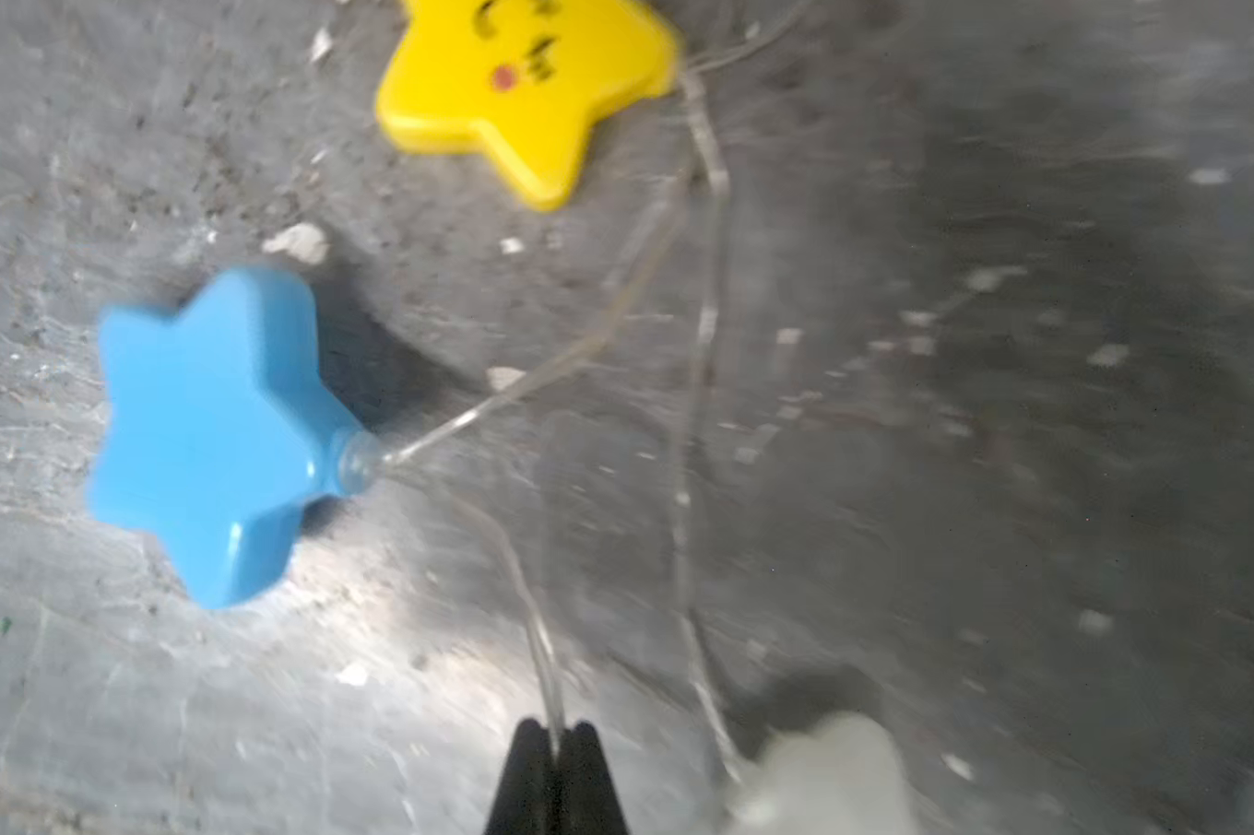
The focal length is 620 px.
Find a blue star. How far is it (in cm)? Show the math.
Pixel: (215, 439)
Endpoints: (86, 492), (330, 391)
Size in the image = sqrt((330 - 86)^2 + (492 - 391)^2) = 264 px
True size: about 5.2 cm
Depth = focal length * true size / size in the image = 620 * 5.2 / 264 = 12.2 cm
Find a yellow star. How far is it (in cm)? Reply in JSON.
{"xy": [530, 36], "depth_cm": 11.9}
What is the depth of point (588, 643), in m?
0.144
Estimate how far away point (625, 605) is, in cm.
14.4
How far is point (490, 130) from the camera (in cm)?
12.1
